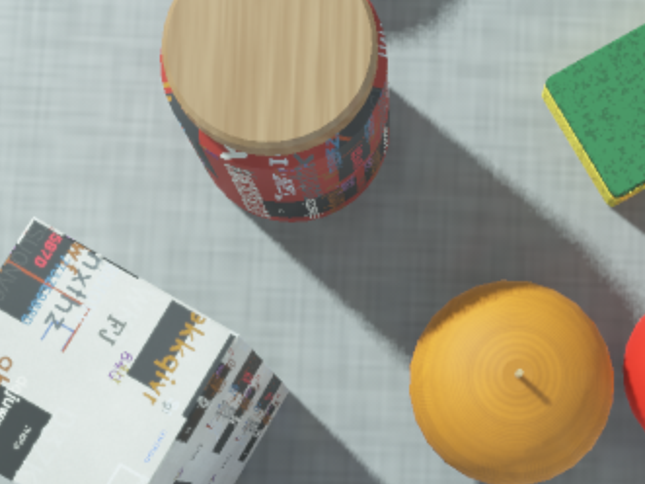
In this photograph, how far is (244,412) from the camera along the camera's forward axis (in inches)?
22.17

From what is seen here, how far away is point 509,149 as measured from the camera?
67.3 centimetres

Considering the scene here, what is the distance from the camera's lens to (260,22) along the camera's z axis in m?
0.554

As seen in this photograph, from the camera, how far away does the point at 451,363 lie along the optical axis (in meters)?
0.590

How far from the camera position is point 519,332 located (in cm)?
58.6

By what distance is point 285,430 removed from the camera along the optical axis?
0.658 m
